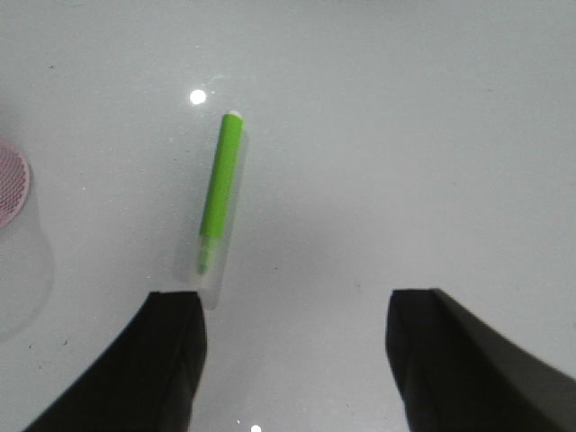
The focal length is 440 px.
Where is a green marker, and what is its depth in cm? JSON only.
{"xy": [212, 225], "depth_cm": 30.7}
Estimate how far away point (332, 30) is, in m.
0.366
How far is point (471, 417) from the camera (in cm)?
7.5
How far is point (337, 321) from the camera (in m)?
0.301
